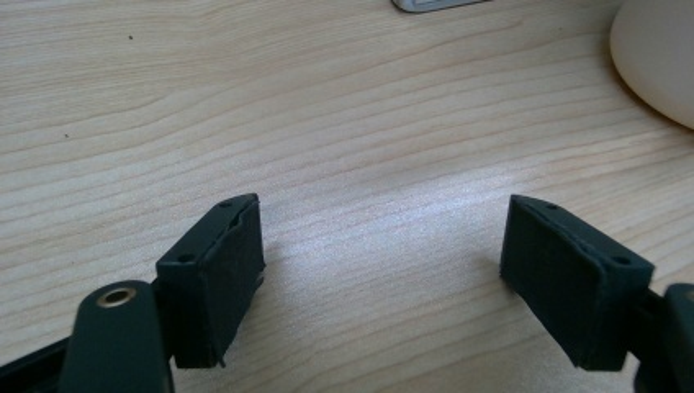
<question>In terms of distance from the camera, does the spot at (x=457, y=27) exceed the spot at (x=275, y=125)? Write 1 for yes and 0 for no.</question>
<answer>1</answer>
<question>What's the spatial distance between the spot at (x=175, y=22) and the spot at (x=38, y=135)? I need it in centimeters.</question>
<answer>around 7.4 centimetres</answer>
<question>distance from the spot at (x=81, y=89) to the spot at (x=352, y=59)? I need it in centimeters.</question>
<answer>around 11.0 centimetres</answer>
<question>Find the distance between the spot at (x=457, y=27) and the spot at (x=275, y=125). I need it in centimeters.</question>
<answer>around 9.5 centimetres</answer>
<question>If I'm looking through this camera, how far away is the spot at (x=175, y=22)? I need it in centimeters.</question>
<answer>around 16.1 centimetres</answer>
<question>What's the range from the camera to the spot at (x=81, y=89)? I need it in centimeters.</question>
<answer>around 14.0 centimetres</answer>
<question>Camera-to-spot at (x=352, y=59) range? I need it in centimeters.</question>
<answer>around 14.9 centimetres</answer>
